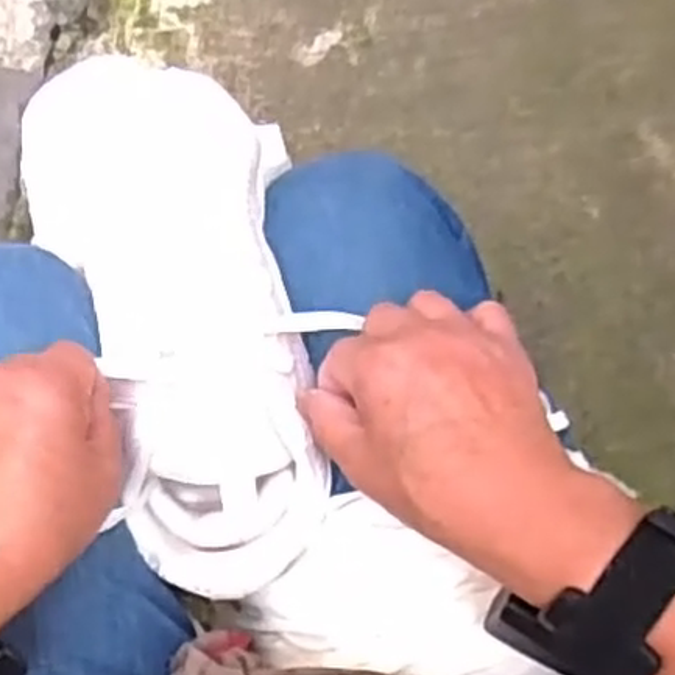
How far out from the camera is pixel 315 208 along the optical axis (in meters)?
0.49

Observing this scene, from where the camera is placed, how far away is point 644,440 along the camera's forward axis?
0.94 metres

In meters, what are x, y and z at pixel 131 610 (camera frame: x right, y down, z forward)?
(-0.091, 0.121, 0.437)

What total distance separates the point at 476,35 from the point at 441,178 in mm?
138

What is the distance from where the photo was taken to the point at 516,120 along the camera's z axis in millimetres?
941

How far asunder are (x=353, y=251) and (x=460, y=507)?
0.15 meters

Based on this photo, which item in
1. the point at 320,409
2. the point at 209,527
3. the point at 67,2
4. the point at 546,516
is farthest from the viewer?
the point at 67,2

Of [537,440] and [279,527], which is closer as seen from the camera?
[537,440]

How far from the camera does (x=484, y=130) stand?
93.8cm

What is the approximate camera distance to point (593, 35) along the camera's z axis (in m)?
0.97

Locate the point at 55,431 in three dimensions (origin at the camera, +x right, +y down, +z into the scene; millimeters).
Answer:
(-100, 33, 349)

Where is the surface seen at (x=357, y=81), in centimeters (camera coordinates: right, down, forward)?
(1.5, -22.7, 92.3)

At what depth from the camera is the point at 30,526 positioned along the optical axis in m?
0.33

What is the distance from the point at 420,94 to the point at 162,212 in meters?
0.49

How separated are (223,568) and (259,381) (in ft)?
0.30

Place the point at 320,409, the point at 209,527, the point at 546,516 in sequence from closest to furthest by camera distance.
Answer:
the point at 546,516 < the point at 320,409 < the point at 209,527

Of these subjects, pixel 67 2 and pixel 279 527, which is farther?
pixel 67 2

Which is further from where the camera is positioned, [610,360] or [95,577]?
[610,360]

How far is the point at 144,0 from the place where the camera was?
2.941 ft

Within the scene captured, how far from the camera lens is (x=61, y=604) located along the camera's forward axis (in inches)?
16.37

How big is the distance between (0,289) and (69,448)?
120 millimetres

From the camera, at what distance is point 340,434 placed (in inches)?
16.05

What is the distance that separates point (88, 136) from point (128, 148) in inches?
1.38
